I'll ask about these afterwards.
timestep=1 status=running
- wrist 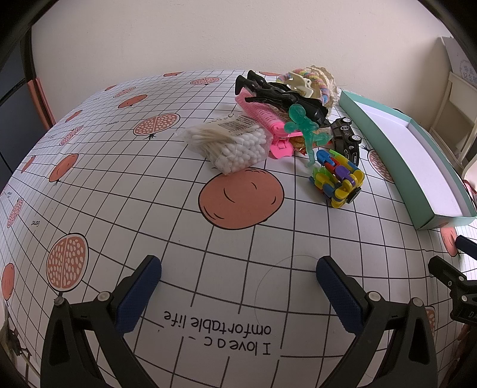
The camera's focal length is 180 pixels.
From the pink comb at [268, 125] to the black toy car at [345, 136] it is 9 centimeters.
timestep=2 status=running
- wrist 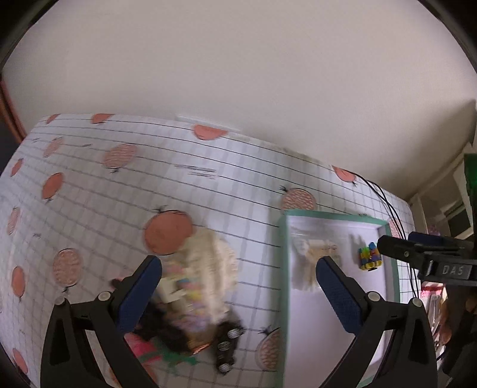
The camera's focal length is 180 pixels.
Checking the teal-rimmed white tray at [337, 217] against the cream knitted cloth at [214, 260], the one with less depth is the cream knitted cloth.
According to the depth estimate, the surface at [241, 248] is 24 centimeters from the camera.
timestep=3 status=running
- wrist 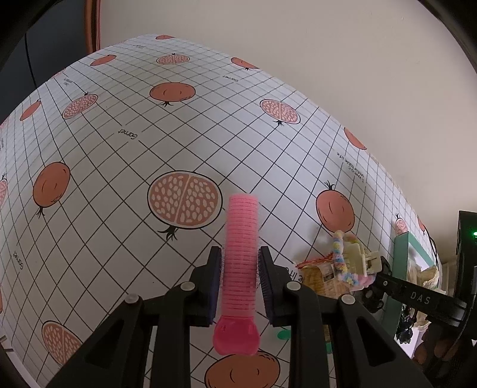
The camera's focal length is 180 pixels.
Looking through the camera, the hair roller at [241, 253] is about 11 centimeters away.
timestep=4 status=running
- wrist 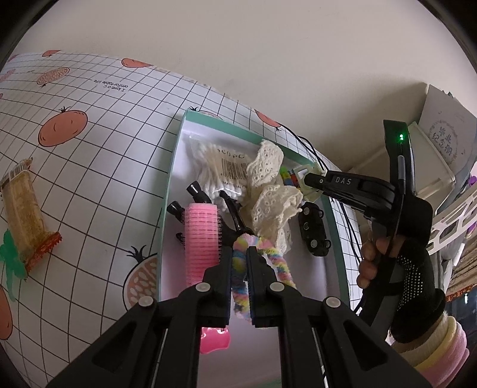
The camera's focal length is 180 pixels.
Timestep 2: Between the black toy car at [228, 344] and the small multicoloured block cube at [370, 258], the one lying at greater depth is the small multicoloured block cube.
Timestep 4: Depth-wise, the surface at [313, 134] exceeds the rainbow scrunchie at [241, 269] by 33 centimeters.
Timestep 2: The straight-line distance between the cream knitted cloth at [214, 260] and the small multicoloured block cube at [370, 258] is 25 centimeters.
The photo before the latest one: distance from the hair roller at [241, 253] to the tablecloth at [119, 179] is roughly 14 centimeters
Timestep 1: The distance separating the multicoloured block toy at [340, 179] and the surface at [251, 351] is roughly 14 centimeters.
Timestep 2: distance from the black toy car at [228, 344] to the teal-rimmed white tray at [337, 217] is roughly 23 centimeters
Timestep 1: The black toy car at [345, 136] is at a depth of 16 centimeters.
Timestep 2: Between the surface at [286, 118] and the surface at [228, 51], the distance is 19 centimeters.
